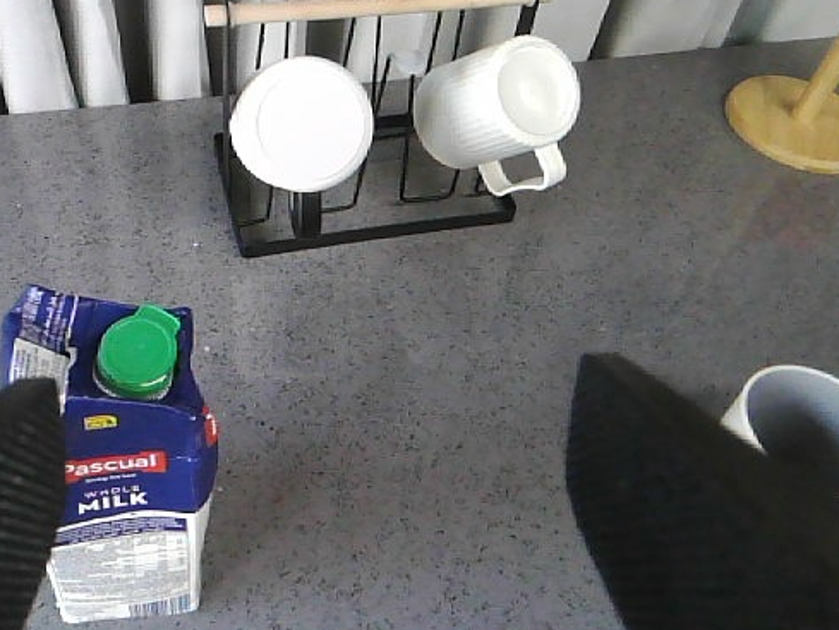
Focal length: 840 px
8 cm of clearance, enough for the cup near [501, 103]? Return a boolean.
False
